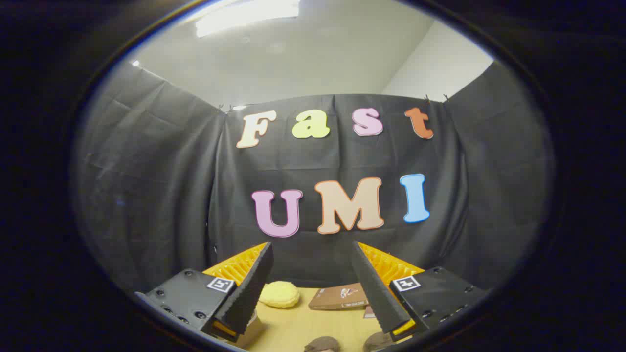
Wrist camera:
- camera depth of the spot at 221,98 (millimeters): 1342
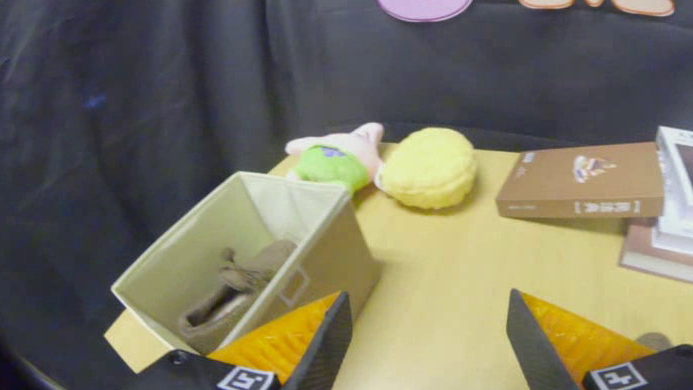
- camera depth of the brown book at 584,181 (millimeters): 401
